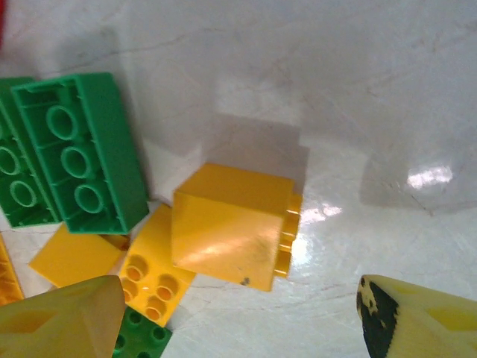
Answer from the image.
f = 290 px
[request] Which of the yellow lego at <235, 216> or the green rectangular brick at <73, 117> does not have the other one to its left, from the camera's view?
[reply] the green rectangular brick
[request] Tapping the green rectangular brick at <73, 117> on its right edge sends it which way, away from the centre or toward the centre of the image?
[reply] away from the centre
